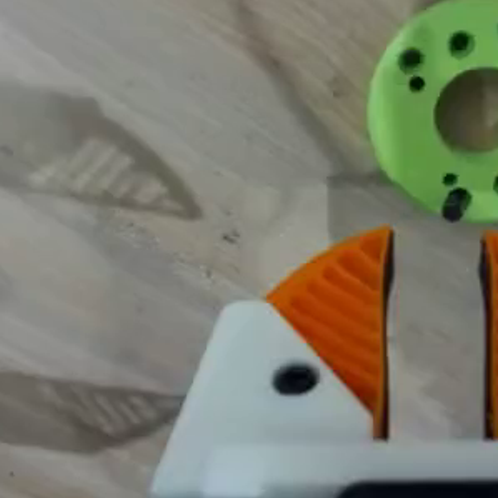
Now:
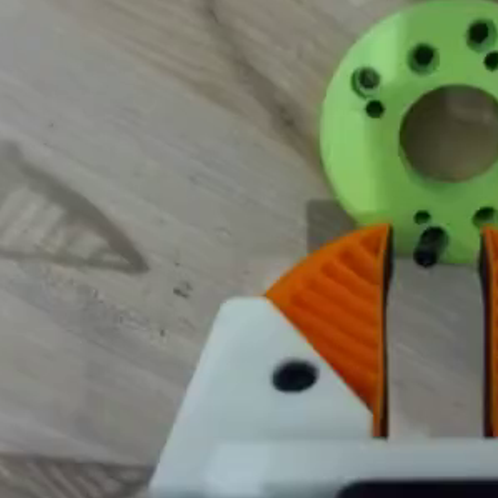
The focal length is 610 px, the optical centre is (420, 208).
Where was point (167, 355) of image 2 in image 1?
[211, 295]
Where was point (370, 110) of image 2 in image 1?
[412, 85]
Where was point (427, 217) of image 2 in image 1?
[454, 179]
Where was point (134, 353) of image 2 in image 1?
[182, 293]
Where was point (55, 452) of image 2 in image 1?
[103, 380]
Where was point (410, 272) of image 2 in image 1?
[435, 228]
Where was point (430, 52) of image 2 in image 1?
[466, 38]
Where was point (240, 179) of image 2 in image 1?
[290, 140]
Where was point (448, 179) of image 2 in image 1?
[474, 148]
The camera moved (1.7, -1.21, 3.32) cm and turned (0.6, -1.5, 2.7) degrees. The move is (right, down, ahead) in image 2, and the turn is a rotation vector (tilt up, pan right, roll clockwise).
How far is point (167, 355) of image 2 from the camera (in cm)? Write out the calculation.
Match in image 1: (211, 295)
Lens distortion: small
Corrected for the turn = (211, 295) rotated by (-0.6, 1.5, -2.7) degrees = (233, 310)
Shift in x = 233 - 167 = 66 px
Pixels from centre = 233 - 420 = -187 px
Depth = (focal length × move right - pixels from centre × move ahead) / shift = (610 × 1.7 - (-187) × 3.32) / 66 = (1037 - (-620.84)) / 66 = 1657.84 / 66 = 25.1 cm
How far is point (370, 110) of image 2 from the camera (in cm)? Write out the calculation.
Match in image 1: (412, 85)
Lens distortion: small
Corrected for the turn = (412, 85) rotated by (-0.6, 1.5, -2.7) degrees = (422, 92)
Shift in x = 422 - 370 = 52 px
Pixels from centre = 422 - 420 = 2 px
Depth = (focal length × move right - pixels from centre × move ahead) / shift = (610 × 1.7 - 2 × 3.32) / 52 = (1037 - 6.64) / 52 = 1030.36 / 52 = 19.8 cm
